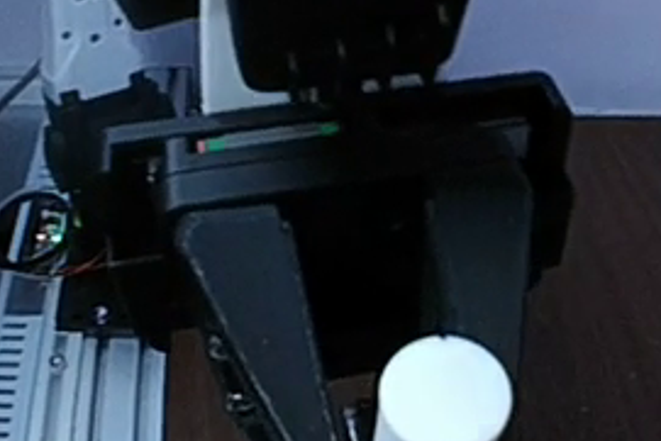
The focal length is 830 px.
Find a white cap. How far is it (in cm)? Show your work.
Position in the image: (447, 398)
Endpoints: (377, 424), (498, 437)
Size in the image = sqrt((498 - 377)**2 + (437 - 424)**2) = 122 px
Real size ~ 1.4 cm
Distance = focal length * real size / size in the image = 830 * 1.4 / 122 = 9.5 cm
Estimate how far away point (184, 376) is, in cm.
51.1
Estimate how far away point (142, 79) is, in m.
0.495
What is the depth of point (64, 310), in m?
0.523
